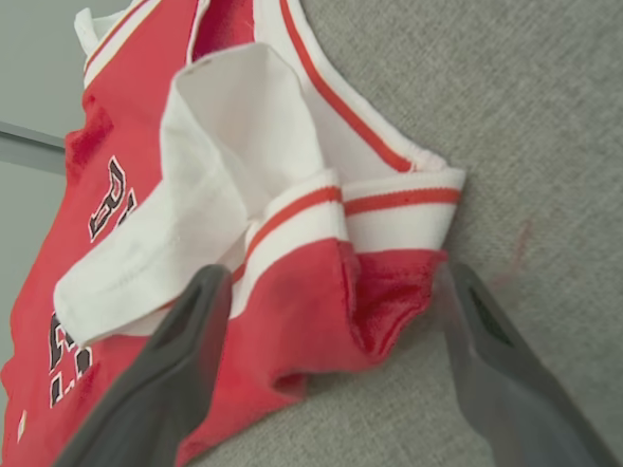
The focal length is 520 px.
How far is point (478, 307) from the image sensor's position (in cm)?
9.1

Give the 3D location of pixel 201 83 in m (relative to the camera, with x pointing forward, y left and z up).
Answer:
(0.132, 0.028, 0.038)

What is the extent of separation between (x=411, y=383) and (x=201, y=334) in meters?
0.060

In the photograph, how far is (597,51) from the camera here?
97 mm

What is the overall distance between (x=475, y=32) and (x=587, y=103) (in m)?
0.032

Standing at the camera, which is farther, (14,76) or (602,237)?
(14,76)

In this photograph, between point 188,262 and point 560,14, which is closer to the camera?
point 560,14

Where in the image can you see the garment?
(146, 133)

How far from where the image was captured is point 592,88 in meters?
0.098

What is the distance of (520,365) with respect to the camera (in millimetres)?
78

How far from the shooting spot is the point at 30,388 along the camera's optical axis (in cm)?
34.4

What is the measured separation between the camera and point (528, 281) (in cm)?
10.6

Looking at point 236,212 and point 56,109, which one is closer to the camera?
point 236,212

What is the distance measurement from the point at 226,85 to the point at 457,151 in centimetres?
6.1

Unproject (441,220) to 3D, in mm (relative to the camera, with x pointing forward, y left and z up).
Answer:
(114, -28, 3)

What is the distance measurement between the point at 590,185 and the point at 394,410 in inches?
2.77

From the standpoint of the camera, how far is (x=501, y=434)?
0.245ft

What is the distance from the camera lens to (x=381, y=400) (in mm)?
133
